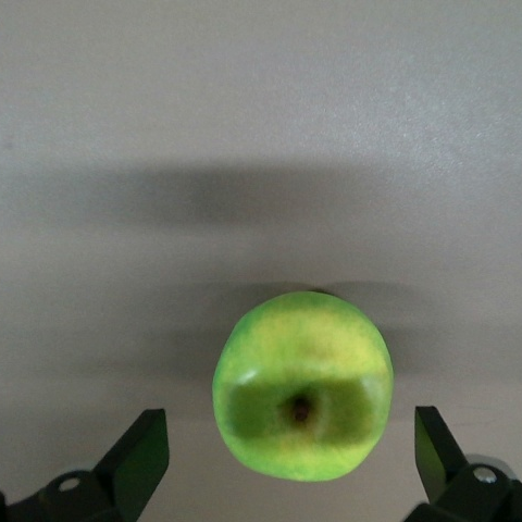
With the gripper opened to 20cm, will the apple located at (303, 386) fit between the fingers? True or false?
true
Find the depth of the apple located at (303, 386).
In camera coordinates, the apple located at (303, 386) has a depth of 15.9cm.
